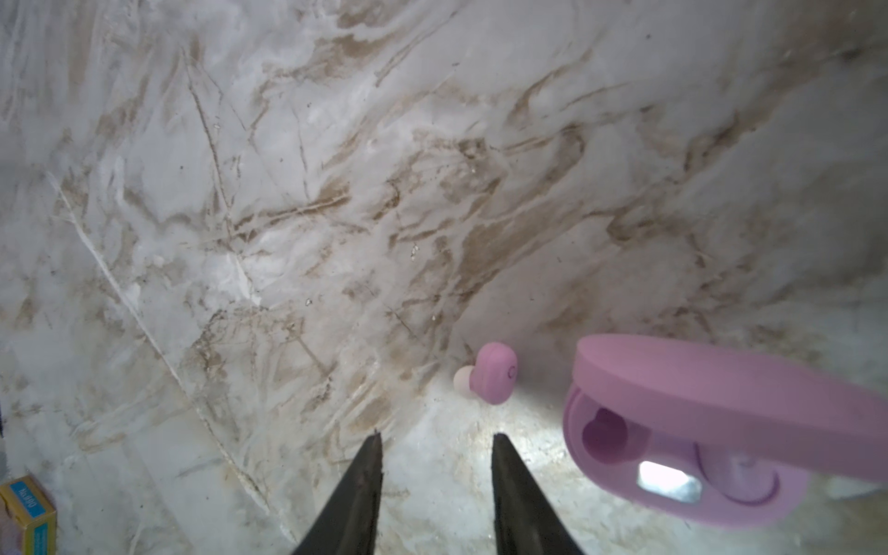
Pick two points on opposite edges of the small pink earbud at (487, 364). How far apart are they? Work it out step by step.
True size ≈ 2.0 cm
Edges: (479, 397), (494, 342)
Size in the image = √((494 − 479)² + (397 − 342)²) = 57 px
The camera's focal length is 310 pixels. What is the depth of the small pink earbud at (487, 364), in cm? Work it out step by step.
Depth = focal length × true size / size in the image = 310 × 2.0 / 57 = 10.9 cm
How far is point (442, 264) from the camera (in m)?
0.131
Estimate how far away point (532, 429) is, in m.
0.122
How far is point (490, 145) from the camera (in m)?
0.120
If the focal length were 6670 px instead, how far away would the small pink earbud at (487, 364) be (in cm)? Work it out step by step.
Depth = focal length × true size / size in the image = 6670 × 2.0 / 57 = 234.0 cm
